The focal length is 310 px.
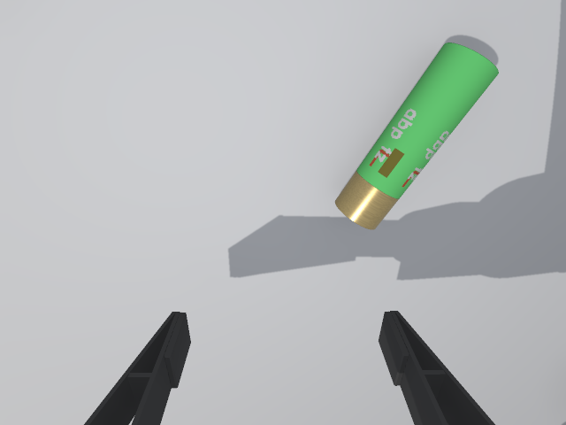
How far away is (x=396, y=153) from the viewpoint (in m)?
0.12

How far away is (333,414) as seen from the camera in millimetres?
216

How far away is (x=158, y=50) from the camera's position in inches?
4.63

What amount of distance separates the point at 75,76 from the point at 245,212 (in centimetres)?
8.6

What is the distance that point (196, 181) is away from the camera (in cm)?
14.1

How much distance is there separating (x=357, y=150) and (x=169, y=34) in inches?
3.38

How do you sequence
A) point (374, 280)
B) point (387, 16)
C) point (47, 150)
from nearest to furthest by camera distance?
point (387, 16)
point (47, 150)
point (374, 280)

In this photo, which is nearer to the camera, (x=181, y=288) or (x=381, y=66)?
(x=381, y=66)

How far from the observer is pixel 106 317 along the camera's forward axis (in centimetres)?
17.7

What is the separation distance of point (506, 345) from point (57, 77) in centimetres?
26.5

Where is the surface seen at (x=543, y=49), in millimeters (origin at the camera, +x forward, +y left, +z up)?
(117, -97, 61)

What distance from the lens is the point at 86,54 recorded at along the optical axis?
0.12 meters

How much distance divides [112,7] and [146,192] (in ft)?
0.23

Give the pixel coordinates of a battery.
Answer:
(416, 133)

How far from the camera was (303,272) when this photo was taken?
0.534 feet

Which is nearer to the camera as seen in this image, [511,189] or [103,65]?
[103,65]

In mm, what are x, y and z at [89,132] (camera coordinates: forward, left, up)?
(131, 81, 34)

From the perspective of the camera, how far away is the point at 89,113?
0.420ft
